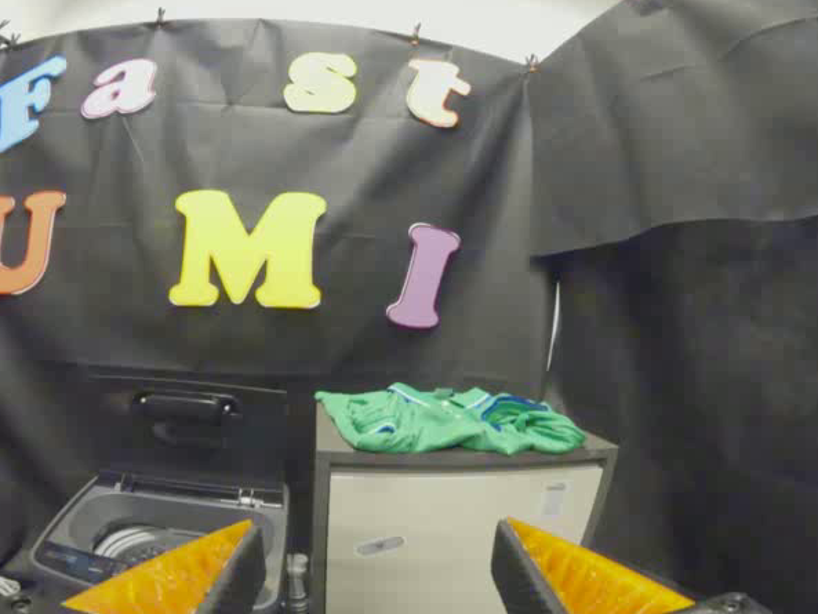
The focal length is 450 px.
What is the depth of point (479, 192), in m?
1.07
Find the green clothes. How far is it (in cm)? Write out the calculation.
Position in the image: (460, 417)
Endpoints: (328, 416), (571, 422)
Span in pixels = √((571 − 328)² + (422 − 416)²) = 243 px
Physical span ≈ 32.8 cm
Depth = focal length × physical span ÷ span in pixels = 450 × 32.8 ÷ 243 = 60.7 cm
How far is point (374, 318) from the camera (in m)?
1.06
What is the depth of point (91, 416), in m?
0.95
